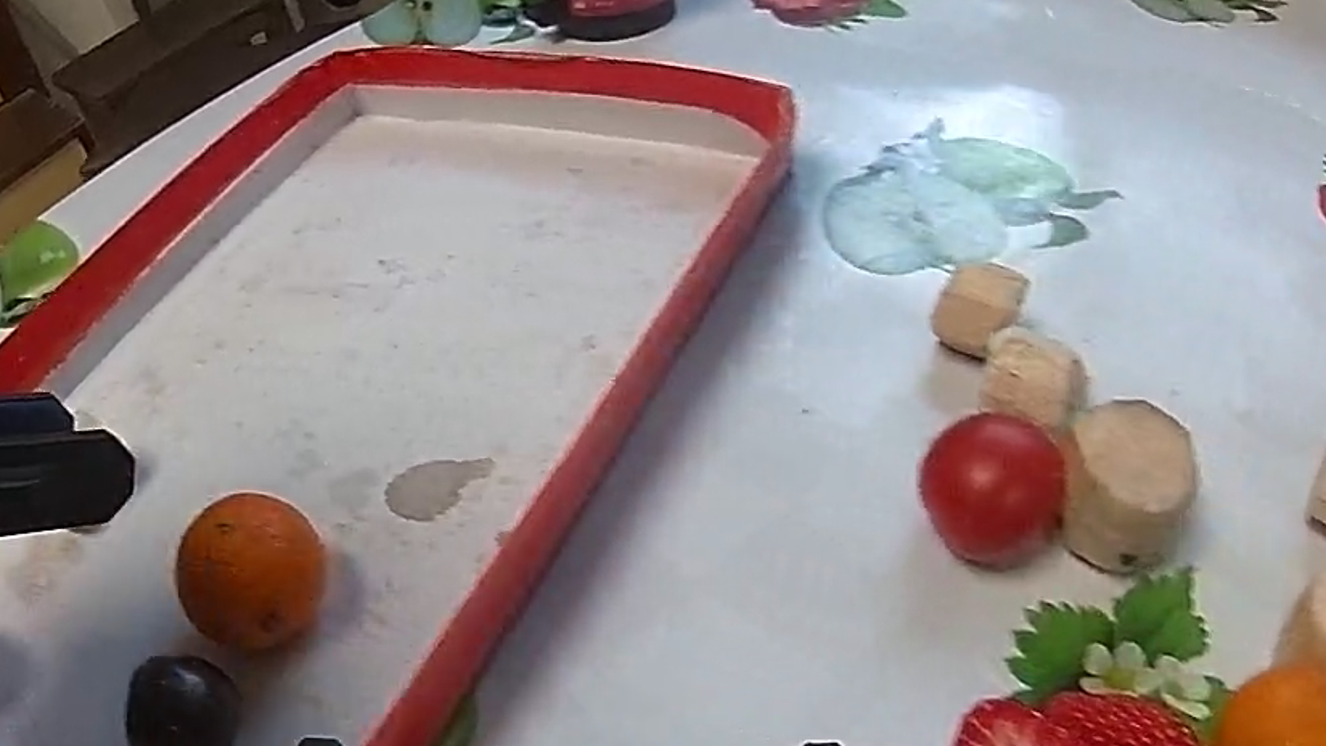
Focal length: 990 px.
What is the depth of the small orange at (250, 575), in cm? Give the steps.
True span ≈ 3.6 cm
Endpoints: (250, 492), (250, 650)
Apparent span = 650 - 492 = 158 px
Depth = focal length * true span / apparent span = 990 * 3.6 / 158 = 22.6 cm
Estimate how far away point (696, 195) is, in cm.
31.3
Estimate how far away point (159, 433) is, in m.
0.291
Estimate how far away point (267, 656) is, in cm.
23.1
